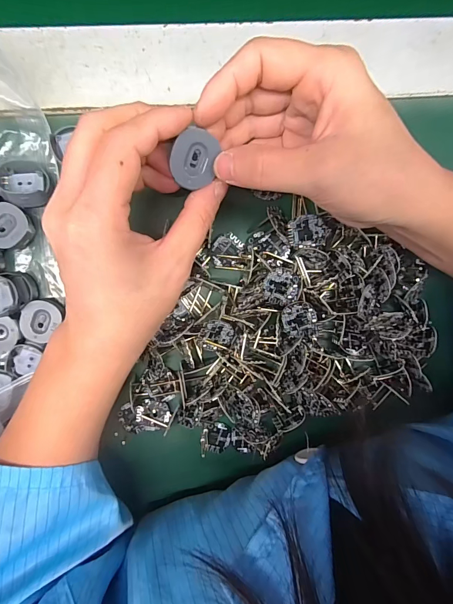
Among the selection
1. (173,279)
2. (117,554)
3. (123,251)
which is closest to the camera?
(123,251)

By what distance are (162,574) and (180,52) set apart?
1.027 ft

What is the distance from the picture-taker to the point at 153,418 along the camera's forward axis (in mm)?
241

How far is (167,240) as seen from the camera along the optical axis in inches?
6.86

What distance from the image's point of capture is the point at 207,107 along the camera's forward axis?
165 mm

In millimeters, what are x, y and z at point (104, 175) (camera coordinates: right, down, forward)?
(-51, -52, 145)

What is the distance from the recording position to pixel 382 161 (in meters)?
0.157

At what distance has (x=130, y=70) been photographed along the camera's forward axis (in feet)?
0.738

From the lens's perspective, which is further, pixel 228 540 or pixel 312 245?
pixel 312 245

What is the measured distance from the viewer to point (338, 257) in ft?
0.760

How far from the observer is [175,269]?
0.175 m

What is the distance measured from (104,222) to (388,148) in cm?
13.0

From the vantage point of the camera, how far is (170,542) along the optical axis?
20.1cm

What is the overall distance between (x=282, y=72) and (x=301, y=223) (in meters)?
0.085

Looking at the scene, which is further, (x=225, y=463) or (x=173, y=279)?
(x=225, y=463)

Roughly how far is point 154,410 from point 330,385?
131mm

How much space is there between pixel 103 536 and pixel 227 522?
0.076 metres

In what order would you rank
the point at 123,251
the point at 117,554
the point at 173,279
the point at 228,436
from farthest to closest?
the point at 228,436 → the point at 117,554 → the point at 173,279 → the point at 123,251

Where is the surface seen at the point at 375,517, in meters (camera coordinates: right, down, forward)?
(0.081, 0.118, 0.181)

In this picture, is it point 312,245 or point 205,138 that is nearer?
point 205,138

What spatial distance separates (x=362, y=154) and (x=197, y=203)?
0.081 m

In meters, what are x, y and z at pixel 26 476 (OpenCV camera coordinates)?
(-0.109, 0.096, 0.182)

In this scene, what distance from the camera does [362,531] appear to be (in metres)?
0.178
